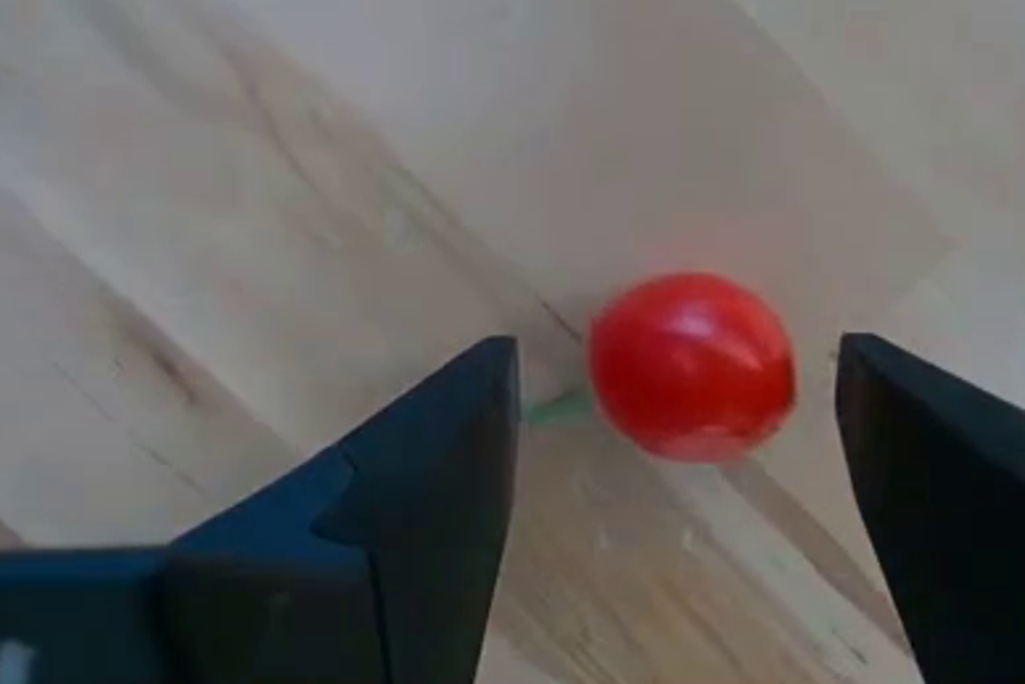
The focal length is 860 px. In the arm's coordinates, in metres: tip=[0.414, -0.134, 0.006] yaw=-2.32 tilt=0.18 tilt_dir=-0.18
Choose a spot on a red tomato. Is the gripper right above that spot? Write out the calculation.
Red tomato: at (688, 344)
Spot straight below the gripper: (691, 373)
Gap right in the image ~ 0.000 m
Gap up in the image ~ 0.006 m
Image right, in the arm's axes = (cos(yaw), sin(yaw)) = (cos(-2.32), sin(-2.32)) = (-0.681, -0.732)
Image up, in the arm's axes = (-sin(yaw), cos(yaw)) = (0.732, -0.681)
Move = gap right * image right + gap up * image up = 0.000 * (-0.681, -0.732) + 0.006 * (0.732, -0.681) = (0.004, -0.004) m
New position = tip + move = (0.414, -0.134) + (0.004, -0.004) = (0.418, -0.138) m
Length of the move = sqrt(0.004**2 + (-0.004)**2) = 0.006 m
Lined up (within 0.02 m)? 0.006 < 0.02, so yes
